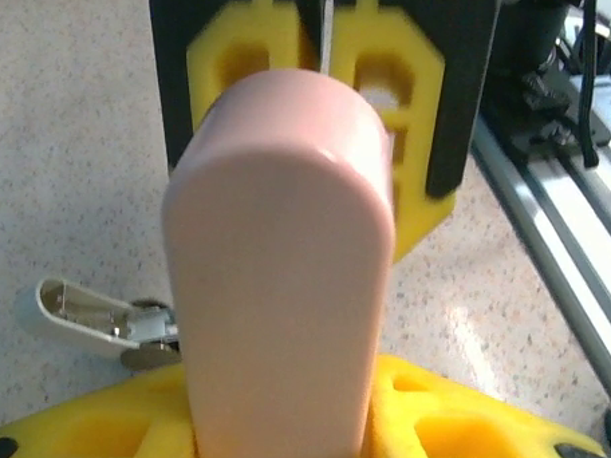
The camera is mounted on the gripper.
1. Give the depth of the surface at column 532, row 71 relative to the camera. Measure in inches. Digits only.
14.7
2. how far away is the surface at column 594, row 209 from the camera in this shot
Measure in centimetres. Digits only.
32.4
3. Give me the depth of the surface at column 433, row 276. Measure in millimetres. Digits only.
297
